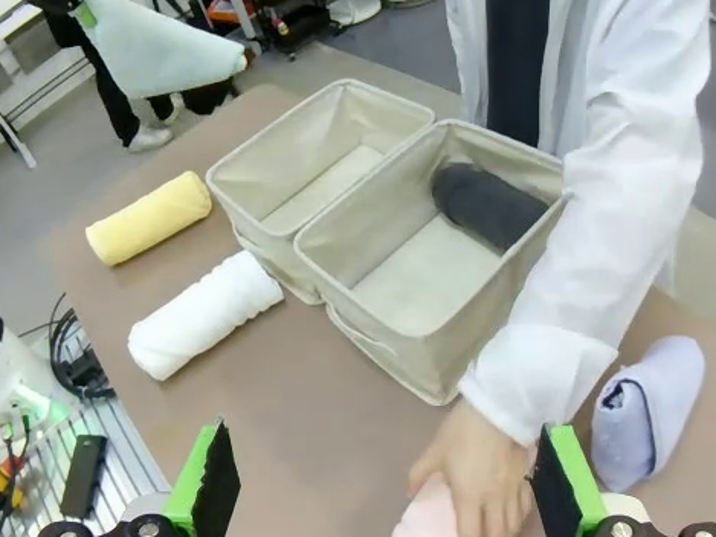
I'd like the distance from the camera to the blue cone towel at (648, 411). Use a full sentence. Looking through the camera, the blue cone towel at (648, 411) is about 0.4m away.
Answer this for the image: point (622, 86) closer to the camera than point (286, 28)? yes
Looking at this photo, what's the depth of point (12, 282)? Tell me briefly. From the viewpoint of this photo, point (12, 282) is 2.5m away.
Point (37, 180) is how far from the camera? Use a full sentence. Relative to the camera, point (37, 180) sits at a depth of 3.1m.
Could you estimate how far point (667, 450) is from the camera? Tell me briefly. The camera depth at point (667, 450) is 0.5m.
